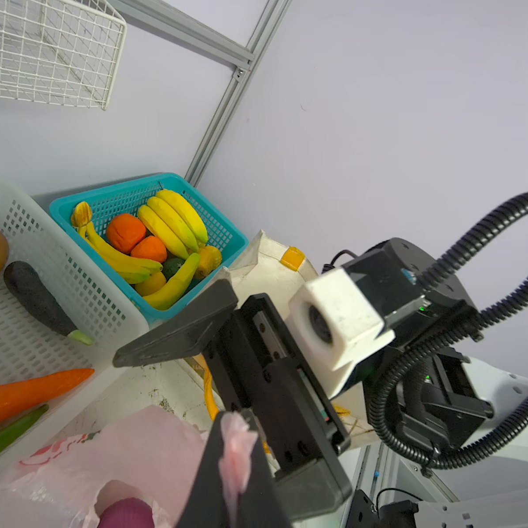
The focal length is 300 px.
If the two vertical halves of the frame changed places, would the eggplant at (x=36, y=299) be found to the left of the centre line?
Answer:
no
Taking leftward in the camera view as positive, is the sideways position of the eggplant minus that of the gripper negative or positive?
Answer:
positive
